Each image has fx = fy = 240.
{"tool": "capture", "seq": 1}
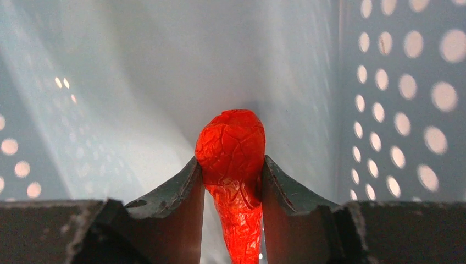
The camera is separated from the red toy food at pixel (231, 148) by 11.9 cm.
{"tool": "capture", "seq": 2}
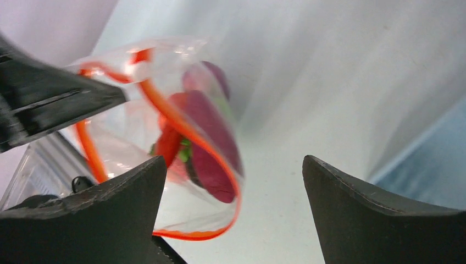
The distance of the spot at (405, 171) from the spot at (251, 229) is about 21.8 cm.
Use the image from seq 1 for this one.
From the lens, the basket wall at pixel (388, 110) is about 10.1 cm away.
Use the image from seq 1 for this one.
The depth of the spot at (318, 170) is 16.3 cm.
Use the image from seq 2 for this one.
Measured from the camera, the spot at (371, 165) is 30.1 cm away.
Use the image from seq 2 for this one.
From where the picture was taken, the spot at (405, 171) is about 28.5 cm away.
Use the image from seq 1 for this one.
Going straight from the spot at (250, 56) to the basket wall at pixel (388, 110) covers 7.4 cm.
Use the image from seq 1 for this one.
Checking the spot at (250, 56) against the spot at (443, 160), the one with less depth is the spot at (443, 160).
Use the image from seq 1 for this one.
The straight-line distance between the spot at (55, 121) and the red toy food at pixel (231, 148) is 11.9 cm.
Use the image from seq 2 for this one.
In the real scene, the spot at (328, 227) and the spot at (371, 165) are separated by 23.3 cm, point to point.
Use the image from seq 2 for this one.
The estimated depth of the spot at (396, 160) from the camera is 29.1 cm.
